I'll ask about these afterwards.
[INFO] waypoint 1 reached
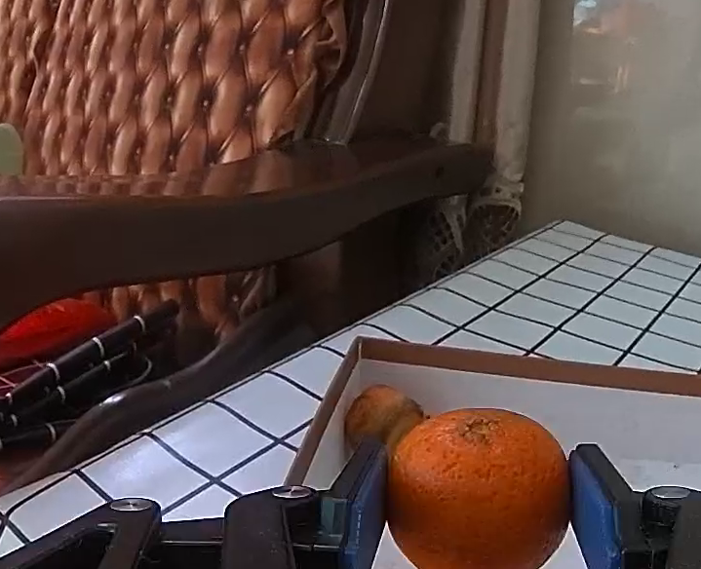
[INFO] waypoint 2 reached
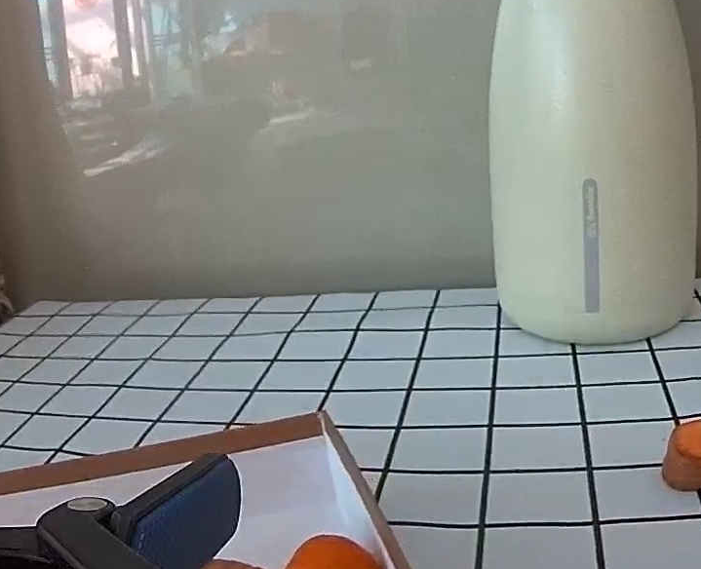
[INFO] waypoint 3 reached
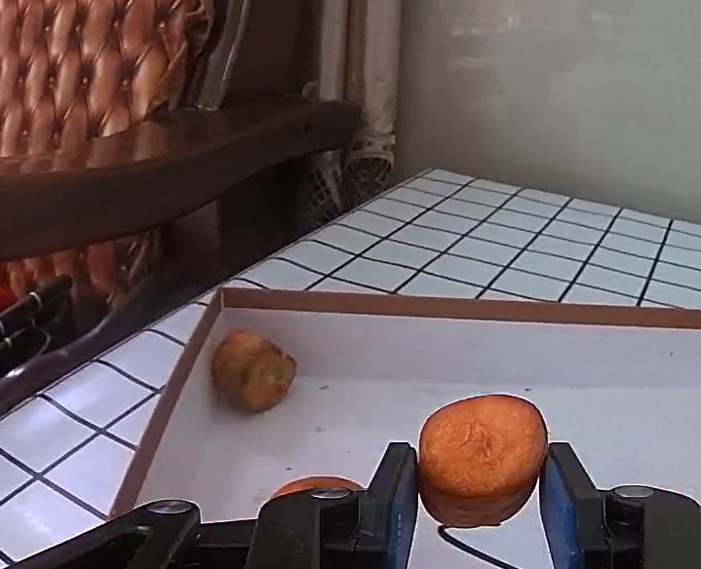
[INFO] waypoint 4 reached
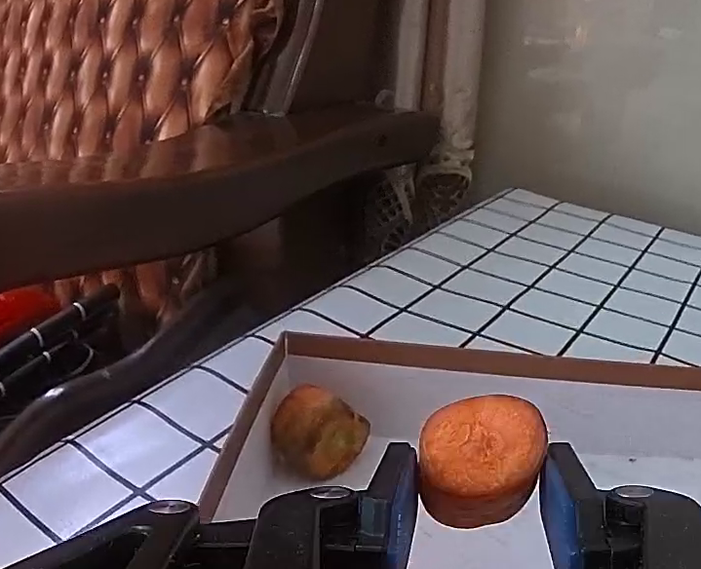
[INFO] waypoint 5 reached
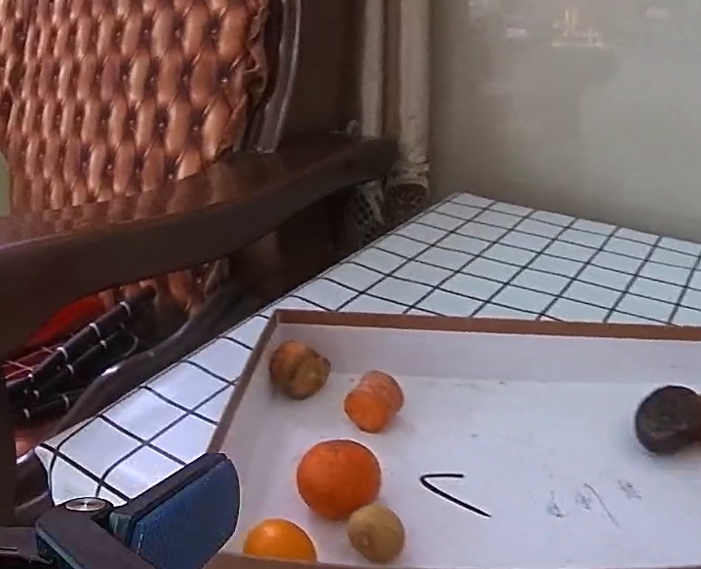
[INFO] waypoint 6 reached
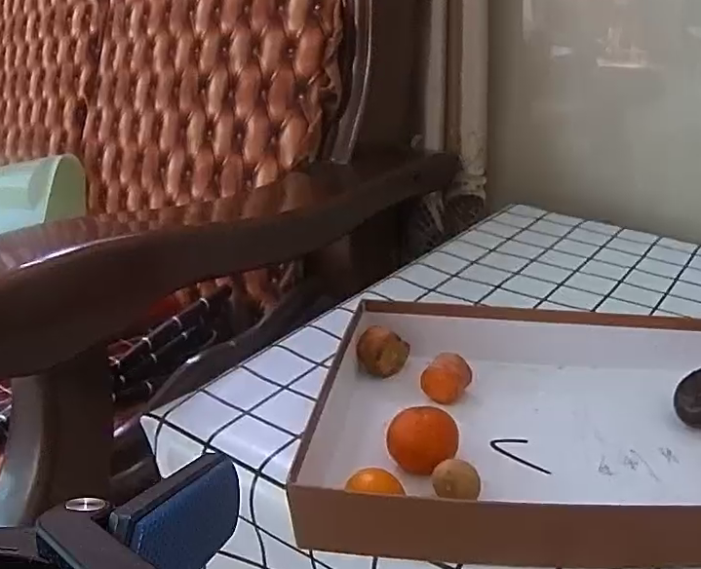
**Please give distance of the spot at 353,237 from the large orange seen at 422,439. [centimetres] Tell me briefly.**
About 40.0 cm apart.

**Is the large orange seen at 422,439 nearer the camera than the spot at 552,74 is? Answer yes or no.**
yes

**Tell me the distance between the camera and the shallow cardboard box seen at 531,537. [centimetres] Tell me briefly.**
33.4 cm, roughly.

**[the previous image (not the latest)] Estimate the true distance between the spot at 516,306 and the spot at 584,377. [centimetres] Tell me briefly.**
~12.4 cm

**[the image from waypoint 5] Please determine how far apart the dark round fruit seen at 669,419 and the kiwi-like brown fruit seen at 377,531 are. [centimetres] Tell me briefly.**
It comes to 17.7 cm.

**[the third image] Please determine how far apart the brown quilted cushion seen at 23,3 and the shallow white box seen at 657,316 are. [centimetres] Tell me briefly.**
They're about 68.5 cm apart.

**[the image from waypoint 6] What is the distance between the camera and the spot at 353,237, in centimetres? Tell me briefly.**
The spot at 353,237 sits about 78.1 cm away.

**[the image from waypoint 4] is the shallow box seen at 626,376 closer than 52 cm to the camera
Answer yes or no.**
yes

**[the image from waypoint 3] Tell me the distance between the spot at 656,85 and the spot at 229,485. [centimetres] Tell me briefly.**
I get 52.2 cm.

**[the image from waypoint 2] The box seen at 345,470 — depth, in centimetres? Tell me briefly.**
About 26.4 cm from the camera.

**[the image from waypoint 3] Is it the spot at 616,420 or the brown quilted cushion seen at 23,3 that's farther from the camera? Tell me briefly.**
Looks like the brown quilted cushion seen at 23,3.

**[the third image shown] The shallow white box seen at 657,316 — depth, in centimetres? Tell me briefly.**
I'd say 32.7 cm.

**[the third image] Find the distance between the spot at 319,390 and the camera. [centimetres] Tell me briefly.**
Roughly 33.8 cm.

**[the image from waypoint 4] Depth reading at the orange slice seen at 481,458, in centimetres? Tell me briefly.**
Maybe 13.8 cm.

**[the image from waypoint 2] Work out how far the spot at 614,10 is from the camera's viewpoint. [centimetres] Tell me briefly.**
About 36.1 cm.

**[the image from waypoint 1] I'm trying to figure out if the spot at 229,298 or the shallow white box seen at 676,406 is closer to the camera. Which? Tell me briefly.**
It's the shallow white box seen at 676,406.

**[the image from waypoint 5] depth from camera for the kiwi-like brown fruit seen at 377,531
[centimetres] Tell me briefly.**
It's 31.8 cm away.

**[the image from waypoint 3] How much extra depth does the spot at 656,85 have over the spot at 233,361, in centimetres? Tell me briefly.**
The gap is 29.0 cm.

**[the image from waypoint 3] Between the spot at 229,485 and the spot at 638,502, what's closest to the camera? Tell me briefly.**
The spot at 638,502 is closer.

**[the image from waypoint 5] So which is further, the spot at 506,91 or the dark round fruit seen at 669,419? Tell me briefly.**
The spot at 506,91 is the more distant one.

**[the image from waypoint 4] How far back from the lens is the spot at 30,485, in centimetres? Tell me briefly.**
The camera is 26.2 cm from the spot at 30,485.

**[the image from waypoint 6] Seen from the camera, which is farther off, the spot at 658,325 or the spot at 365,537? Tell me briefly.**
The spot at 658,325 is farther.

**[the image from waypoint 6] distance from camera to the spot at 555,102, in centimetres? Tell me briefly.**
The spot at 555,102 sits about 83.9 cm away.

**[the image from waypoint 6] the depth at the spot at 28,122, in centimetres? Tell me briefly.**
Close to 117.1 cm.

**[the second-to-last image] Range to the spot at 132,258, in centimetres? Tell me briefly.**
I'd estimate 52.1 cm.

